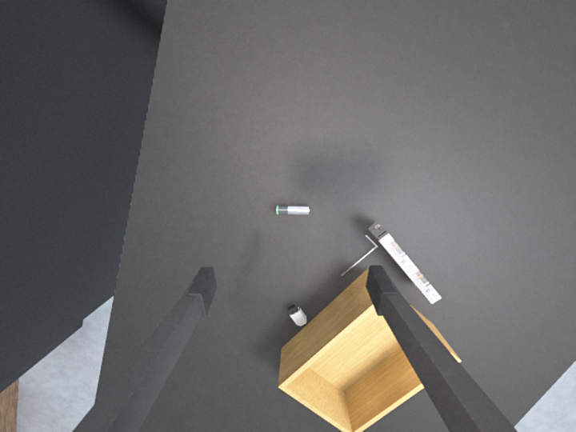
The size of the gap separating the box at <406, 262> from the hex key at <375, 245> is 6 mm.
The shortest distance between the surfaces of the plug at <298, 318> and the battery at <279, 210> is 164 mm.
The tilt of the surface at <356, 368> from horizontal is 0 degrees.
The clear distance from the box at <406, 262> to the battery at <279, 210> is 97 mm.
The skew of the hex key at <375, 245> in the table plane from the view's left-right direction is 46 degrees.
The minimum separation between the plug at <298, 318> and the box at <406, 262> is 177 mm.
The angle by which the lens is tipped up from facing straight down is 16 degrees.
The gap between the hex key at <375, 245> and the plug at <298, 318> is 94 mm.
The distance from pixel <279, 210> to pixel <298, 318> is 197 mm.
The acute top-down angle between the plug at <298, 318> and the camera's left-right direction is 56 degrees.
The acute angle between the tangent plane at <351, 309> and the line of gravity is 0 degrees.
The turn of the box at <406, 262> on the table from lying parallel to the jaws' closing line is 49 degrees.
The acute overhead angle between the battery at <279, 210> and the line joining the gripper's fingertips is 1 degree.
